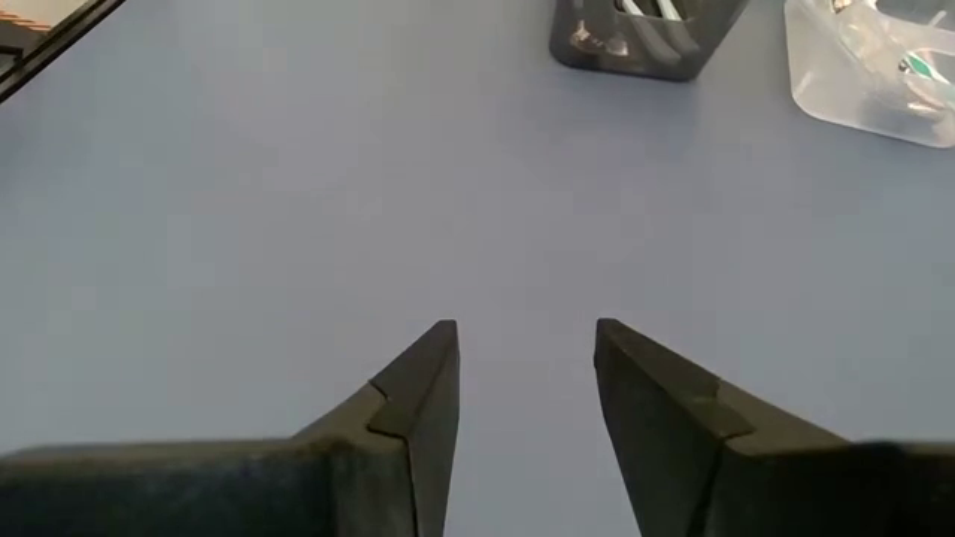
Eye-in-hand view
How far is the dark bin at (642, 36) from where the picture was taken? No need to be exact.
35 centimeters
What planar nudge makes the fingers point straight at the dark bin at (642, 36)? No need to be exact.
right: 11 centimeters / up: 9 centimeters
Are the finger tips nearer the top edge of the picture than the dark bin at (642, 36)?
no
